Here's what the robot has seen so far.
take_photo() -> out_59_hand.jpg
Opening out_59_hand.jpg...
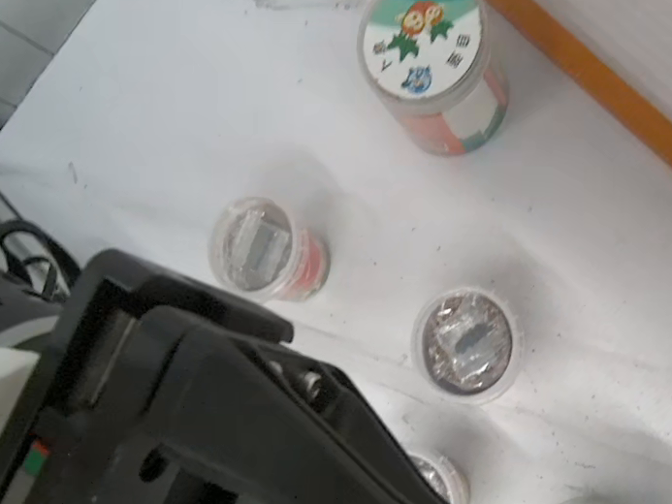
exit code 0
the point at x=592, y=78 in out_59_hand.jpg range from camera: 17 inches.
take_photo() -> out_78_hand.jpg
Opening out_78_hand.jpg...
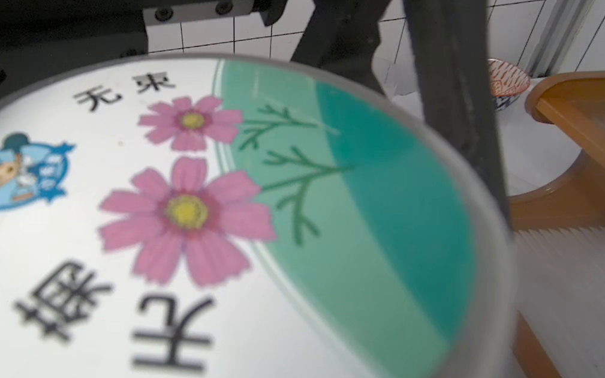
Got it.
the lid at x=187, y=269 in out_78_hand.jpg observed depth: 2 inches.
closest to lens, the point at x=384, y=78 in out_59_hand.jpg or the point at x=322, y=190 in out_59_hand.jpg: The point at x=384, y=78 in out_59_hand.jpg.
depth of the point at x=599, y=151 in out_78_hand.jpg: 15 inches.
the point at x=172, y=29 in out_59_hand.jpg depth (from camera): 24 inches.
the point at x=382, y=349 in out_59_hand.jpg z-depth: 18 inches.
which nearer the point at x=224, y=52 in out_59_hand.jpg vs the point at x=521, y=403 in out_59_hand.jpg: The point at x=521, y=403 in out_59_hand.jpg.
